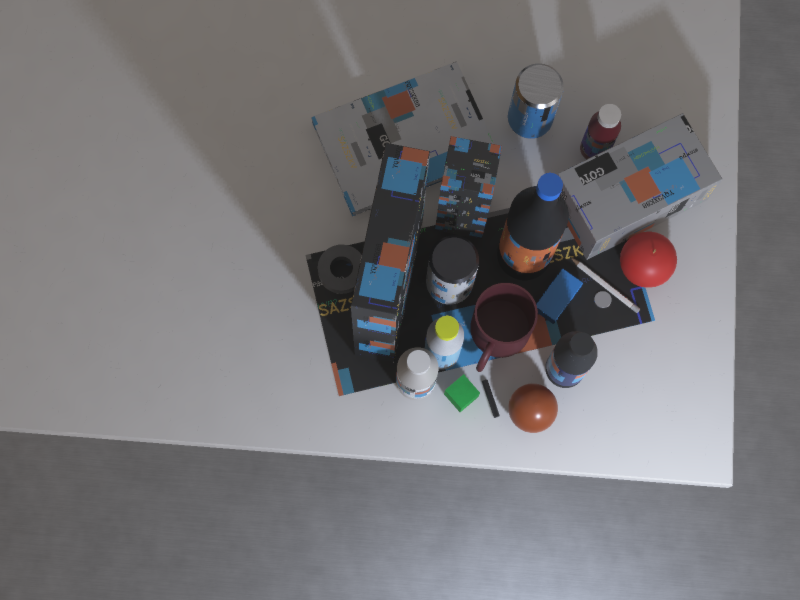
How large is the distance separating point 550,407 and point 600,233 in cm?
24.4

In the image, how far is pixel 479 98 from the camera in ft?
6.419

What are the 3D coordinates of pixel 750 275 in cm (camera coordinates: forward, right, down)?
(264.5, 68.8, -4.8)

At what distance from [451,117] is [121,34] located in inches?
19.69

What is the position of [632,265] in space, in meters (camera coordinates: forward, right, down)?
(1.836, 0.317, -0.047)

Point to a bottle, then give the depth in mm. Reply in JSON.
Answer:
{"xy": [416, 373], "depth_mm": 1725}

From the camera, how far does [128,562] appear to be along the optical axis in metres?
2.492

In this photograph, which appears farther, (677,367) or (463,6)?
(463,6)

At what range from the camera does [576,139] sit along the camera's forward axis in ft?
6.376

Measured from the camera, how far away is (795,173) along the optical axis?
2.698 m

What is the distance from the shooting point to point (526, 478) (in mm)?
2541

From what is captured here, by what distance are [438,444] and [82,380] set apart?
49.5cm

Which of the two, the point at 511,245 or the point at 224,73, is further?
the point at 224,73

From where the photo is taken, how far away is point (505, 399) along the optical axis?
1849 mm

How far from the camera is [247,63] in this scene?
1964 millimetres

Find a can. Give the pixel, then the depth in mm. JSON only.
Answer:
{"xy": [452, 269], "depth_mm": 1765}

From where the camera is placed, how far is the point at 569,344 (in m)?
1.712

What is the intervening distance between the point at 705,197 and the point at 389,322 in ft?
1.793
